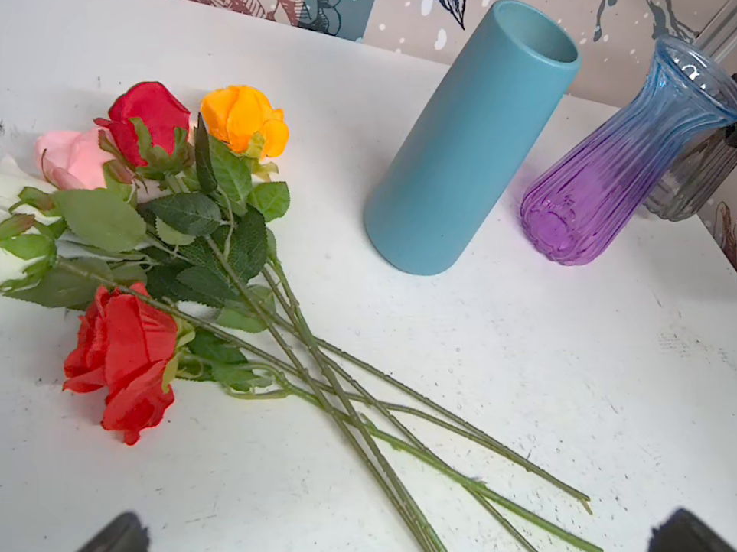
With the photo rotated by two full turns, is the red rose at (121, 355) to the left or right of the blue vase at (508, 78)?
=> left
Picture this frame reflected across its horizontal center line. On which side of the blue vase, left or right, does the red rose at (121, 355) land?
=> left
